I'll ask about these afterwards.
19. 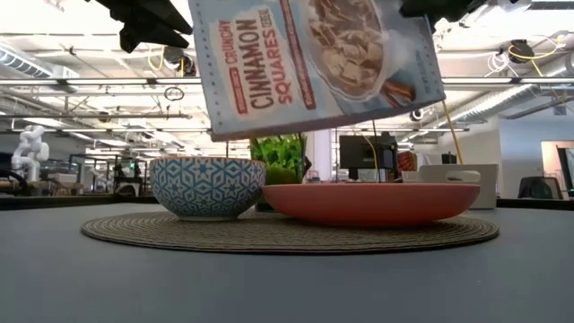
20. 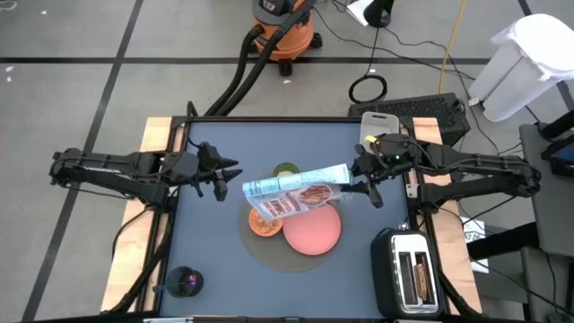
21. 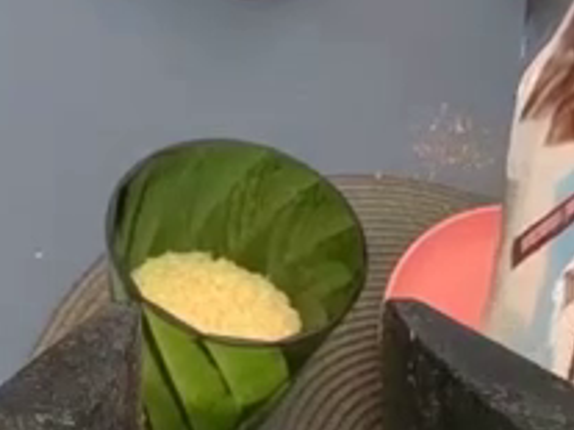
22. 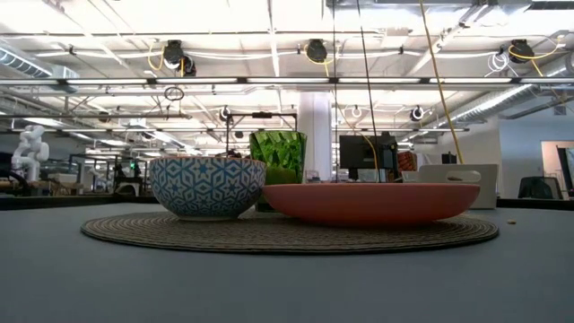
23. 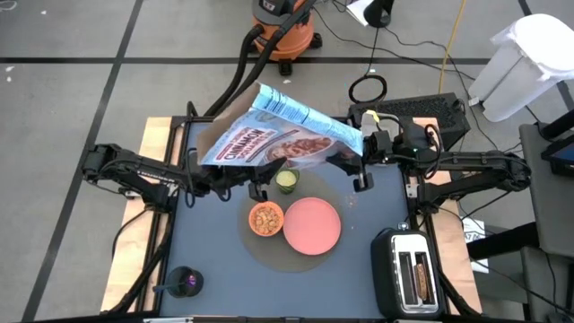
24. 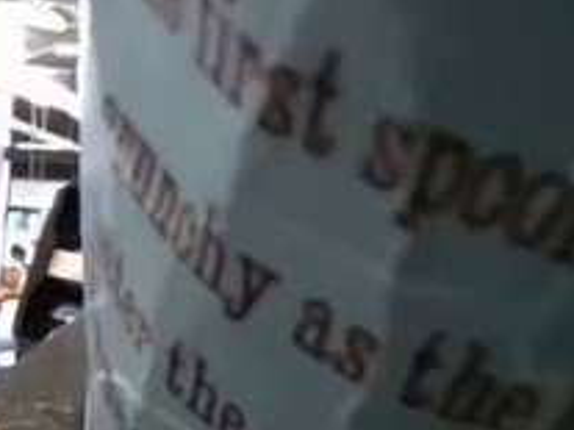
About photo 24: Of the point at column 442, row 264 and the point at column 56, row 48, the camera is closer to the point at column 442, row 264.
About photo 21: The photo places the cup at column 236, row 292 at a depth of 14.0 inches.
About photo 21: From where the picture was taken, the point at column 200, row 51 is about 21.7 inches away.
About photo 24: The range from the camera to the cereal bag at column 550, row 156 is 1.8 inches.
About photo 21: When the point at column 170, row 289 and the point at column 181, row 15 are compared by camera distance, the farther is the point at column 181, row 15.
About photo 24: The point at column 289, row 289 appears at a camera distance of 2.0 inches.
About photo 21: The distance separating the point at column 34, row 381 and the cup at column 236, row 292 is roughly 10.9 inches.
